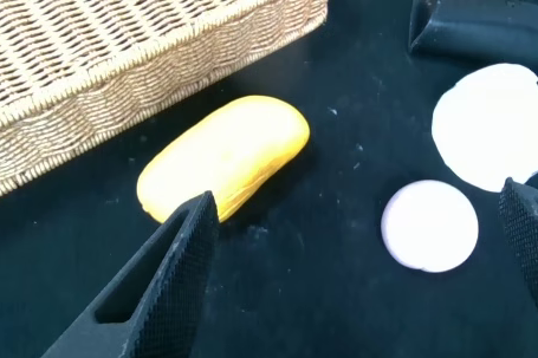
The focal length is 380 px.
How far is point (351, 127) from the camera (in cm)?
31.3
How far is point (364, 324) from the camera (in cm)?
27.4
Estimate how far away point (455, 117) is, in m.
0.312
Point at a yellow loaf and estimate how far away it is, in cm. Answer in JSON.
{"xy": [233, 149], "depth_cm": 23.7}
